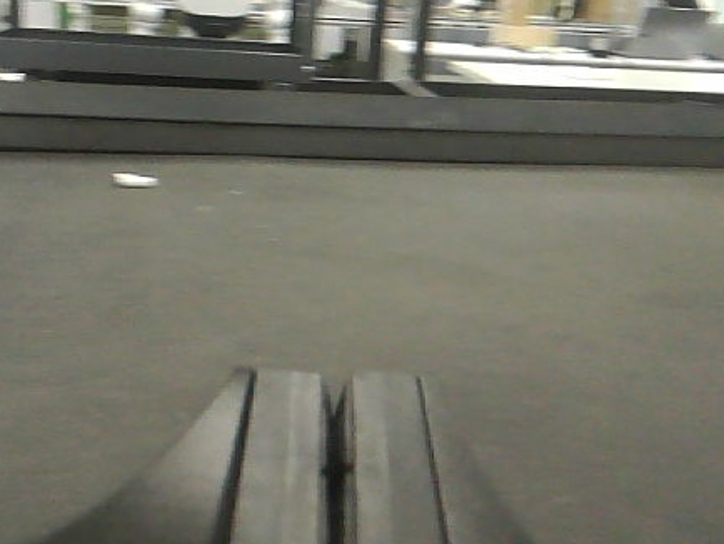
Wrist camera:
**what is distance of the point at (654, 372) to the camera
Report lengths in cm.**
52.2

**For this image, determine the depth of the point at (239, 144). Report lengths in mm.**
967

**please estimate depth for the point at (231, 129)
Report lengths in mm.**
974

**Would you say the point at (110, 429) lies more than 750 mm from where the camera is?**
Nope.

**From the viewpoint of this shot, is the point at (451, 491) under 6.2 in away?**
Yep.

